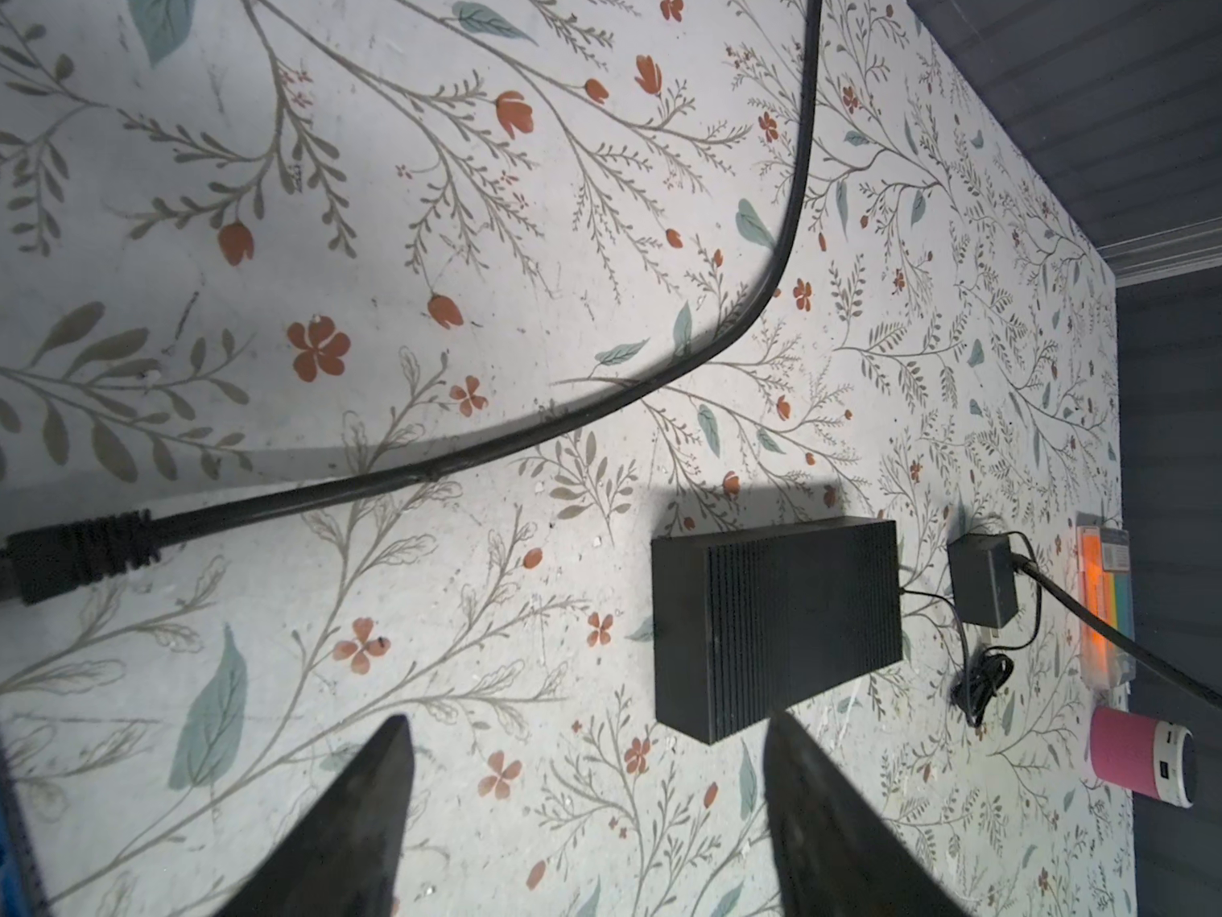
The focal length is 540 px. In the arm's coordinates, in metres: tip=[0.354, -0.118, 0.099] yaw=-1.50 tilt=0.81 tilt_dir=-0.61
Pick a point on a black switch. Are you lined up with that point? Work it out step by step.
Black switch: pixel (777, 620)
Going straight down, the gripper lands at: (423, 648)
Gap right in the image ≈ 0.134 m
Gap up in the image ≈ -0.002 m
Image right, in the arm's axes = (cos(yaw), sin(yaw)) = (cos(-1.50), sin(-1.50)) = (0.071, -0.997)
Image up, in the arm's axes = (-sin(yaw), cos(yaw)) = (0.997, 0.071)
Move = gap right × image right + gap up × image up = 0.134 × (0.071, -0.997) + (-0.002) × (0.997, 0.071) = (0.008, -0.134) m
Target = tip + move = (0.354, -0.118) + (0.008, -0.134) = (0.362, -0.252) m
Length of the move = √(0.008² + (-0.134)²) = 0.134 m
Lined up (within 0.02 m)? 0.134 ≥ 0.02, so no
